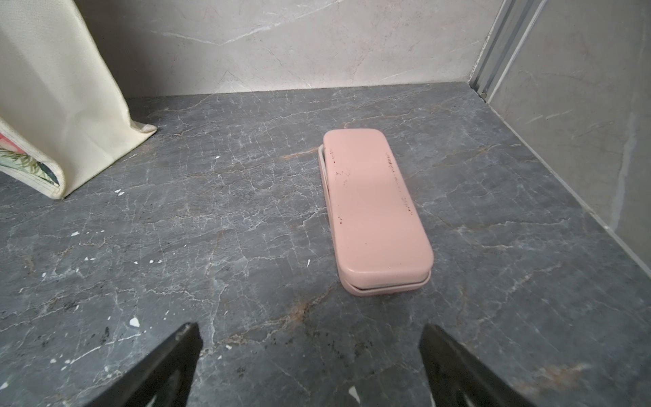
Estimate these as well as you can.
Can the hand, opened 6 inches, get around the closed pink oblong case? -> yes
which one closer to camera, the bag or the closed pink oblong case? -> the closed pink oblong case
